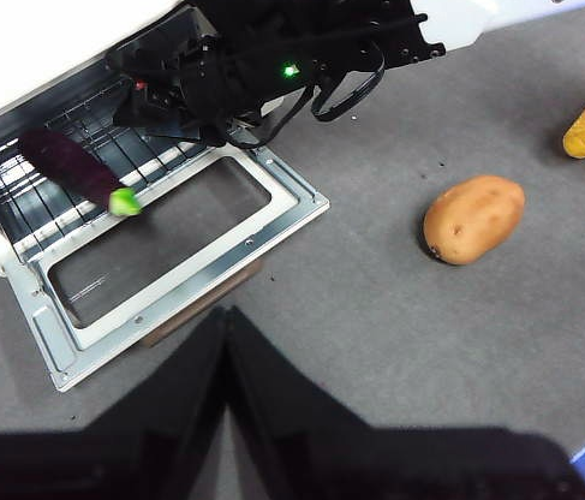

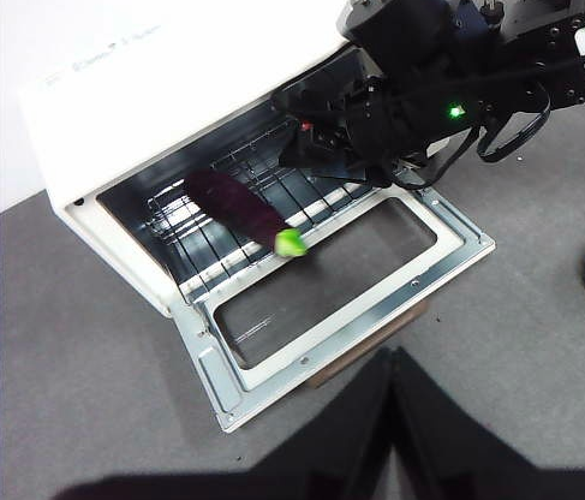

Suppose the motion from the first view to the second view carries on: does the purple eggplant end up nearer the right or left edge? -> right
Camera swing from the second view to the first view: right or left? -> right
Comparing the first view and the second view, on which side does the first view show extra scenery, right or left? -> right
